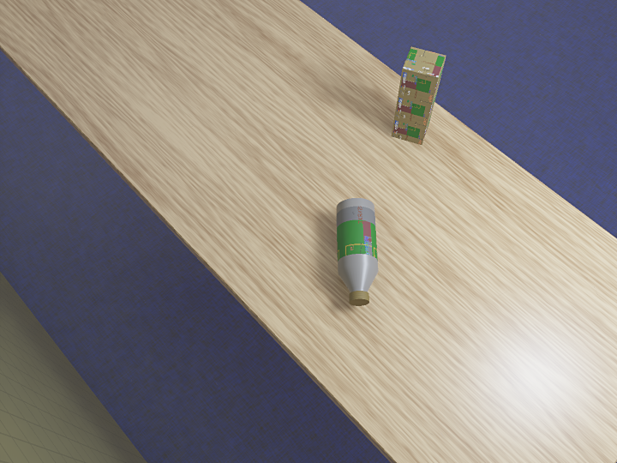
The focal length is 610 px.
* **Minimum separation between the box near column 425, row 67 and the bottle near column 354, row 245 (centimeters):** 16.4 centimeters
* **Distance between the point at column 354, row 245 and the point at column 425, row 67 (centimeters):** 29.1 centimeters
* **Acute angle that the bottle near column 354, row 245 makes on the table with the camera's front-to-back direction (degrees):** 2 degrees
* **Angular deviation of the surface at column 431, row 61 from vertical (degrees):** 90 degrees
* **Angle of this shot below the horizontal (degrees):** 63 degrees
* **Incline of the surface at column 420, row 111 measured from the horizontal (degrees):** 90 degrees
